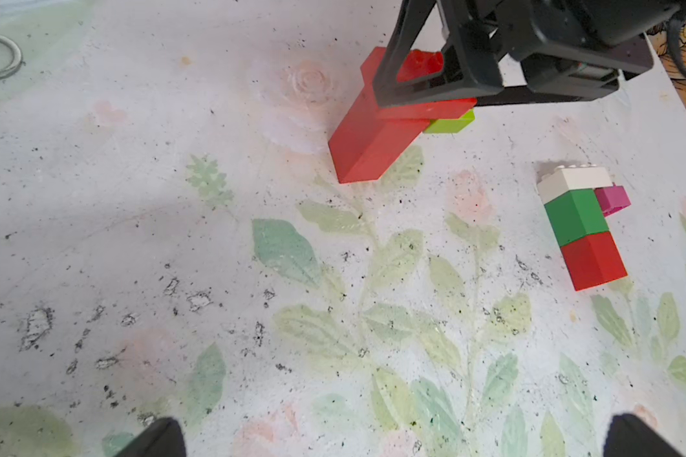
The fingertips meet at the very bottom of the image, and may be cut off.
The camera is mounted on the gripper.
L/R of the dark green brick located at <576, 214> w.r.t. gripper	Right
